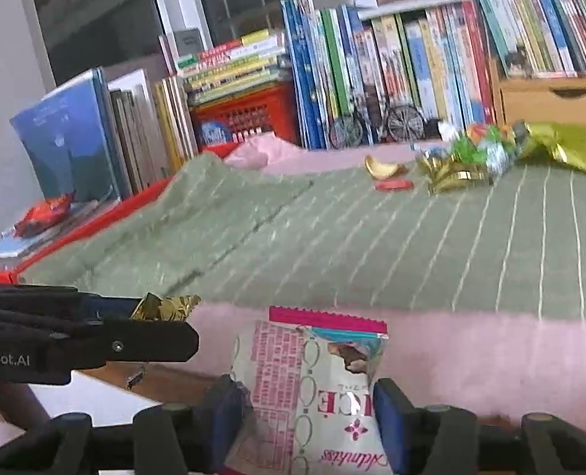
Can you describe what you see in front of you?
I see a shiny packet with a pink top edge by my gripper, with a grey-green and pink surface behind it, some crumpled wrappers, and rows of books at the back.
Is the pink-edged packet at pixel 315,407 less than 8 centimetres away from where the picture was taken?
no
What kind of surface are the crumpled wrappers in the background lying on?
They are lying on a grey-green surface with pale pink edges.
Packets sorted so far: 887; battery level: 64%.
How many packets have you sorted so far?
887 packets.
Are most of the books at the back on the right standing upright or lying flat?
Standing upright.
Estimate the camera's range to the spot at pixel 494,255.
The depth of the spot at pixel 494,255 is 34.1 centimetres.
